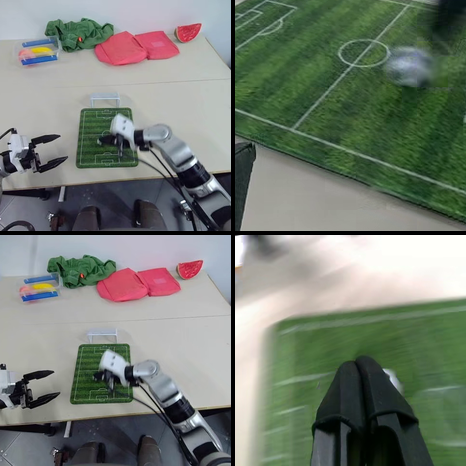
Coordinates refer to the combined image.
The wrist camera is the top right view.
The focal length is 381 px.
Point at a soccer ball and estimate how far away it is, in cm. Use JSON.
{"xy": [408, 66], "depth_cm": 22.5}
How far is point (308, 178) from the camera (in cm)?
16.3
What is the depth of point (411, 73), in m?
0.22
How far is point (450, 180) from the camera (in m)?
0.16
